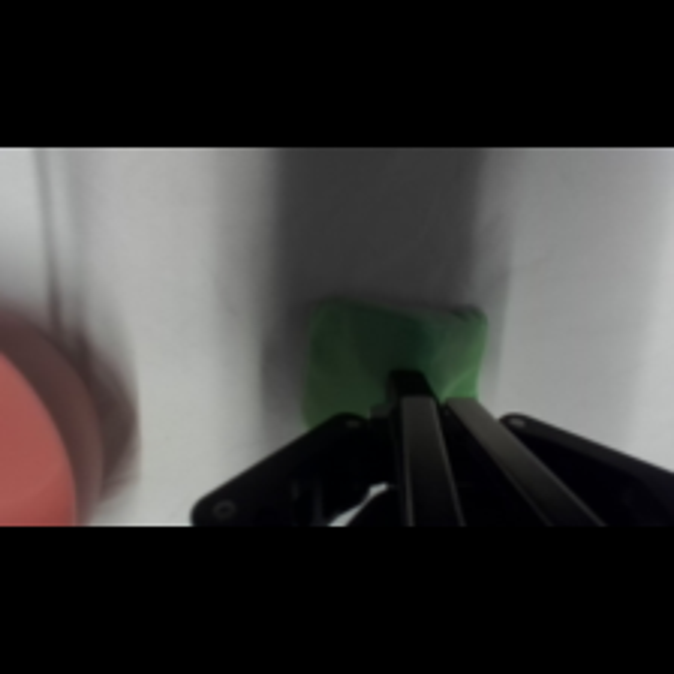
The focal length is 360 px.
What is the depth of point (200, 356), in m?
0.20
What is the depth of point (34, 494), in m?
0.19
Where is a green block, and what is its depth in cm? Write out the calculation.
Location: (353, 347)
Edge pixels: (311, 364), (479, 364)
Size in the image = 479 - 311 = 168 px
Real size ≈ 8.8 cm
Depth = focal length * real size / size in the image = 360 * 8.8 / 168 = 18.9 cm
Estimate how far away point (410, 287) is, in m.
0.20
